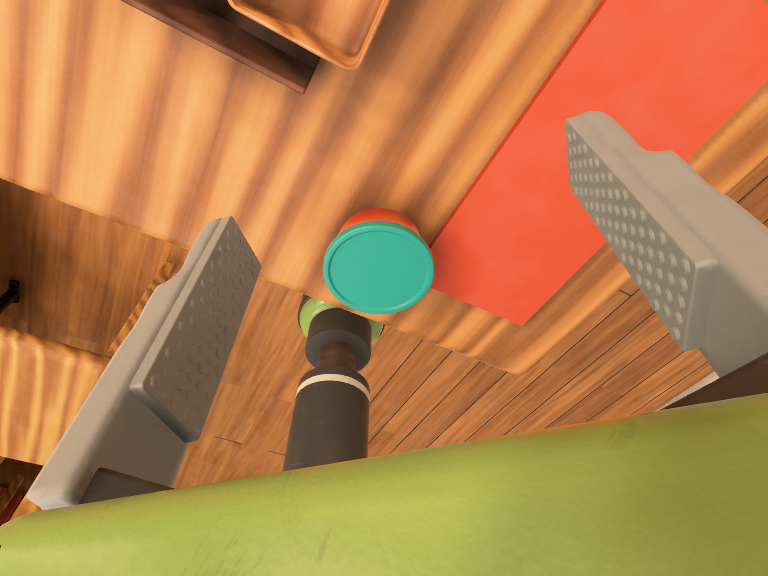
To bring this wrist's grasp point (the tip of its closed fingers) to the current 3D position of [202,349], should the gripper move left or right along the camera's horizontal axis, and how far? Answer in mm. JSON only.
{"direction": "left", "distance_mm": 50}

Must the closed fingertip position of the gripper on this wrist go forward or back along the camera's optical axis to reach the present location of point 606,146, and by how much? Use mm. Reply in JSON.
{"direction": "back", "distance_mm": 35}

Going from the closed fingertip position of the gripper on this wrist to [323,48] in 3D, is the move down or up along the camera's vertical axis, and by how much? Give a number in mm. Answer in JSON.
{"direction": "up", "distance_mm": 140}

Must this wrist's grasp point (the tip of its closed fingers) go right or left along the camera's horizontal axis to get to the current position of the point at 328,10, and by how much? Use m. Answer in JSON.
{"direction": "left", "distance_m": 0.044}

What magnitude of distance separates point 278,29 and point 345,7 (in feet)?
0.18

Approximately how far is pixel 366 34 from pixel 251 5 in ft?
0.26

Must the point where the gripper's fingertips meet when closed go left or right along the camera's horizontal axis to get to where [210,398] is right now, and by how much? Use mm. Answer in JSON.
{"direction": "left", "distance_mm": 47}

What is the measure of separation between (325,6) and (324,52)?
40mm

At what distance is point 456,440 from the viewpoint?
6.874ft

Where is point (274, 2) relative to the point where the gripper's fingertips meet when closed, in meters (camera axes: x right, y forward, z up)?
(-0.081, 0.176, 0.174)

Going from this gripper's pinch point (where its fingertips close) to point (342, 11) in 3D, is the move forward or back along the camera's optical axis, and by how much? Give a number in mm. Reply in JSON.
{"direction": "forward", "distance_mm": 179}

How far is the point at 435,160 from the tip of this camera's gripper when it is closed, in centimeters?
27.8

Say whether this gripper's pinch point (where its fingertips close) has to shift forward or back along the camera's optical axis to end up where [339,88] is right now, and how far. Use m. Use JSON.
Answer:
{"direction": "forward", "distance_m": 0.222}

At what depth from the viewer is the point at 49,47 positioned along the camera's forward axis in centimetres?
34.8

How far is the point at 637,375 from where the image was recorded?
180.0 centimetres

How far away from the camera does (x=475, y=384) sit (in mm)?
1838

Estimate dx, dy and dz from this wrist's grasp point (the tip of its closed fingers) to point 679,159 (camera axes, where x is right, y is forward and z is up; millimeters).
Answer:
(58, -48, 0)

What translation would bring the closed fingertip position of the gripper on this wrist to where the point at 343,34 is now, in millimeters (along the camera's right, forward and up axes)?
(-34, 188, 159)

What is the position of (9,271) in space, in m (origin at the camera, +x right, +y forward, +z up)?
(-1.227, 1.478, 0.054)

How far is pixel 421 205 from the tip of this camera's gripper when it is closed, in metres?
0.30
